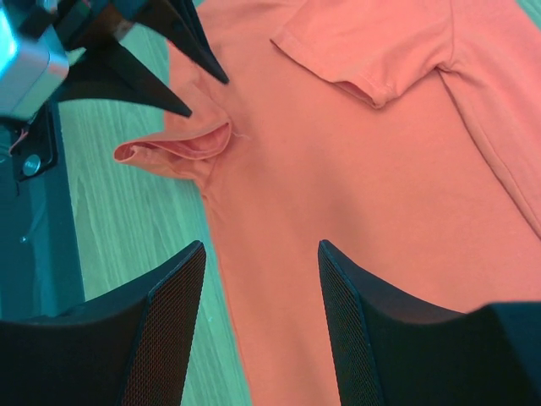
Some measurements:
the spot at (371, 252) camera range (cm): 28.4
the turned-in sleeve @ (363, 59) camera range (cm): 31.8
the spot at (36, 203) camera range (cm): 43.4
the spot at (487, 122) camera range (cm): 27.3
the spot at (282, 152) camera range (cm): 33.0
